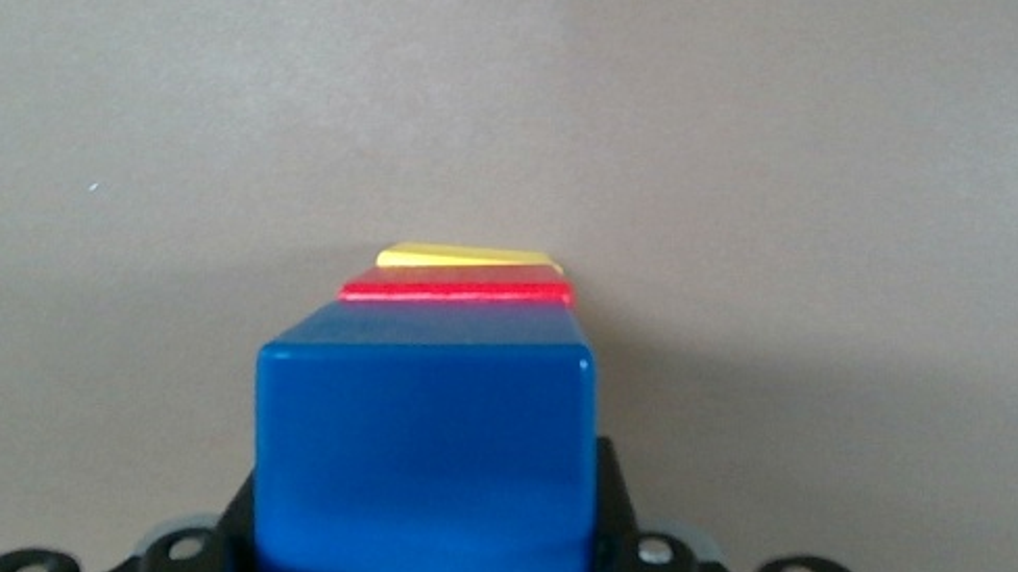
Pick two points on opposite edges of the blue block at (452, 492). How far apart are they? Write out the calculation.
Physical size ≈ 4.9 cm
Edges: (255, 492), (593, 492)
Size in pixels = 593 - 255 = 338 px
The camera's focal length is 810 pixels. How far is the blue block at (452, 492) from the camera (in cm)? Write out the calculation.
Distance from the camera = focal length × physical size / size in pixels = 810 × 4.9 / 338 = 11.7 cm
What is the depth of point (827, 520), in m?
0.26
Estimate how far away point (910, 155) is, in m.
0.27
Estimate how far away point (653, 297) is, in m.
0.27
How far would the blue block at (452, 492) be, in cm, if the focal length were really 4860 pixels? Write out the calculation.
Distance from the camera = focal length × physical size / size in pixels = 4860 × 4.9 / 338 = 70.5 cm
